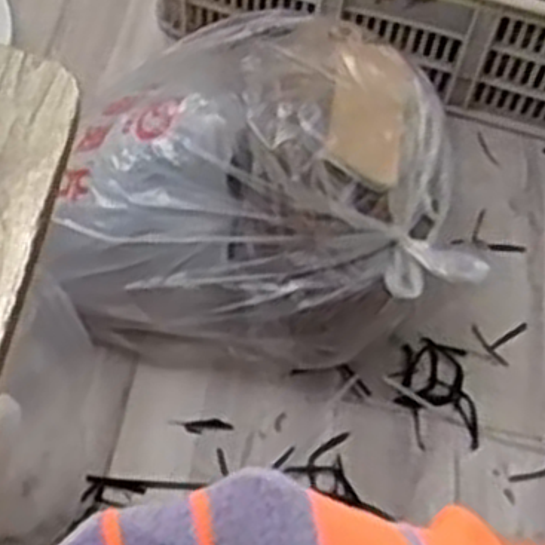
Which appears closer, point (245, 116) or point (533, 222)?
point (245, 116)

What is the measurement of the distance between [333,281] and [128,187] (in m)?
0.200

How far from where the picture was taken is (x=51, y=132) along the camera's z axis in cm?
58.4

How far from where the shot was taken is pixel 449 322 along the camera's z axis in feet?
3.851

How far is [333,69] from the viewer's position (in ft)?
3.277

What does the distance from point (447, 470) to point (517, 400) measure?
10.8cm

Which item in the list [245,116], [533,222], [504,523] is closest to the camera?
[245,116]

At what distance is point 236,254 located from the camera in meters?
1.027

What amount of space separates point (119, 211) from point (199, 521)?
695 millimetres

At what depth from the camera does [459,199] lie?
1274mm

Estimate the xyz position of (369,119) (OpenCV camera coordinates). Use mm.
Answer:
(86, -136, 992)

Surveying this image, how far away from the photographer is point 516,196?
4.232 ft

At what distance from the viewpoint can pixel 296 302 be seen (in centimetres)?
101.5

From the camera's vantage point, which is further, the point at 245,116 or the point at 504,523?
the point at 504,523

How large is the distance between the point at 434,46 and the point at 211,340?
451mm

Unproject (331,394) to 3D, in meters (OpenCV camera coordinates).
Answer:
(0.058, 0.119, 1.131)

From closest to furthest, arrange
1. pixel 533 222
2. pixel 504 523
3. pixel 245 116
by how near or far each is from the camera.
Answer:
1. pixel 245 116
2. pixel 504 523
3. pixel 533 222

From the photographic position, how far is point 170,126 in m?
0.993

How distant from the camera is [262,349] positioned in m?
1.094

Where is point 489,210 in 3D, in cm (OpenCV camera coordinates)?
(24.5, -7.1, 127.9)

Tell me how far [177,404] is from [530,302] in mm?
394

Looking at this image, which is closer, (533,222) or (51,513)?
(51,513)

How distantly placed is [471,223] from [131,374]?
0.424 m
